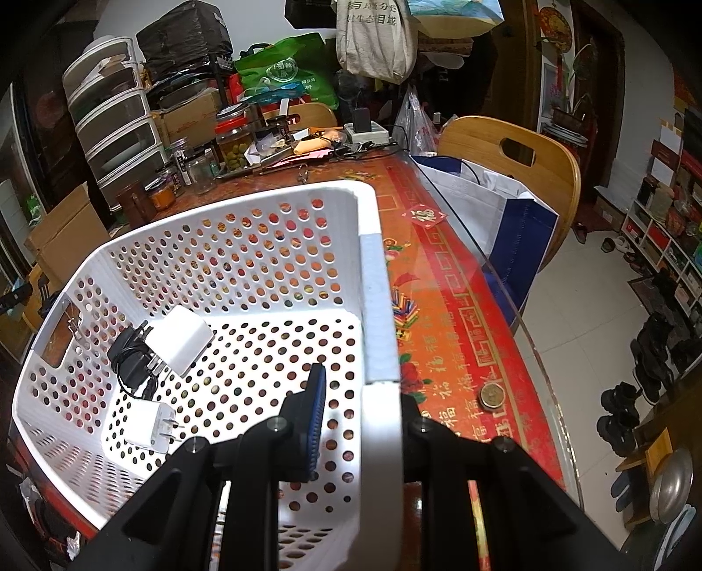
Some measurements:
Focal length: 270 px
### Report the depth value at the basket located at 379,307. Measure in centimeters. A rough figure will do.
9cm, roughly.

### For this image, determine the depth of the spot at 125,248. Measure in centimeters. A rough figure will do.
Looks like 20cm.

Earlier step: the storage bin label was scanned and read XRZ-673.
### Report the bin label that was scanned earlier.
XRZ-673

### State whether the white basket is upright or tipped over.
The white basket is upright.

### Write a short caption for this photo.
Chargers in a basket on a cluttered table

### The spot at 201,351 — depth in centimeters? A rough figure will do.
Roughly 23cm.

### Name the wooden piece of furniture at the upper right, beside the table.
It is a wooden chair with a slot in its backrest.

